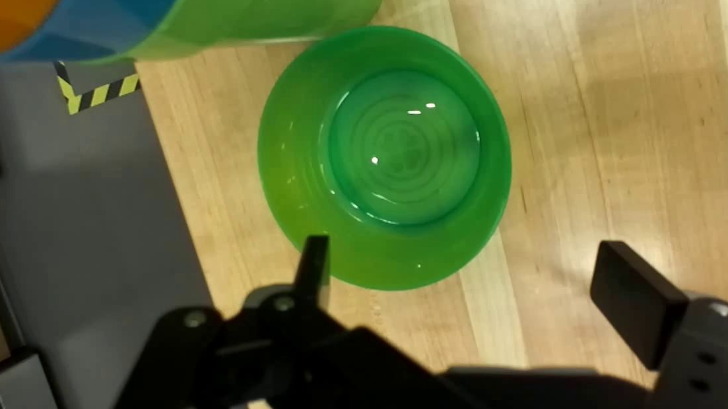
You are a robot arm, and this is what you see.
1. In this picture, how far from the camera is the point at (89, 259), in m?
1.814 m or so.
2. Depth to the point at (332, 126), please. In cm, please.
27.1 cm from the camera.
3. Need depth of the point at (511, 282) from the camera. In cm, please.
26.2 cm or so.
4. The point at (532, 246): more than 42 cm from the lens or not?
No.
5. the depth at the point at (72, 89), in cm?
That's 161.6 cm.
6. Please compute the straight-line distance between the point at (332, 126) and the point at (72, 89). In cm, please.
Looks like 167.3 cm.
